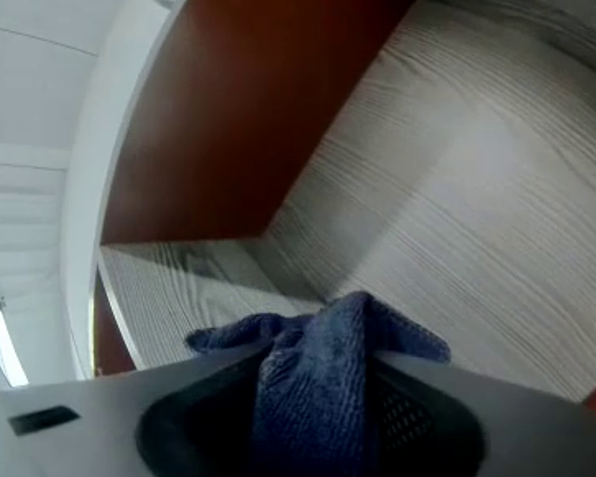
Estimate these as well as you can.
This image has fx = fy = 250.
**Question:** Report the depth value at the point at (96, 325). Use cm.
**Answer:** 15.7 centimetres from the camera.

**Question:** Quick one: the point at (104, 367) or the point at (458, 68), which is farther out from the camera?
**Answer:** The point at (104, 367) is farther.

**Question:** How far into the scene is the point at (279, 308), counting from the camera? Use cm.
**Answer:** About 16.3 centimetres from the camera.

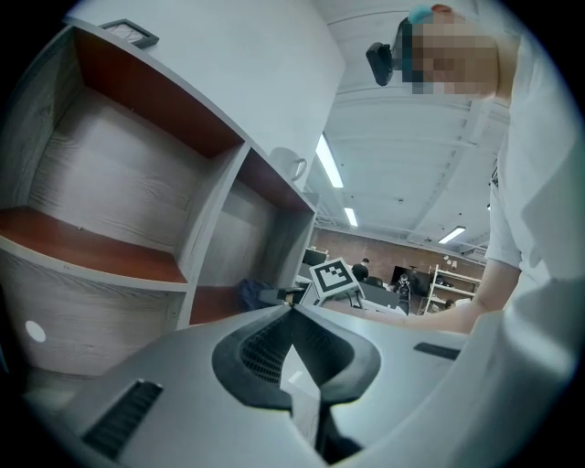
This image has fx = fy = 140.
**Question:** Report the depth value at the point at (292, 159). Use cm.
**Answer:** 30.6 centimetres from the camera.

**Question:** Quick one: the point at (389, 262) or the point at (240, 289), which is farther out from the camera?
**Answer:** The point at (389, 262) is farther.

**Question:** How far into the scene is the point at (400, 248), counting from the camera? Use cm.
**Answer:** About 421.5 centimetres from the camera.

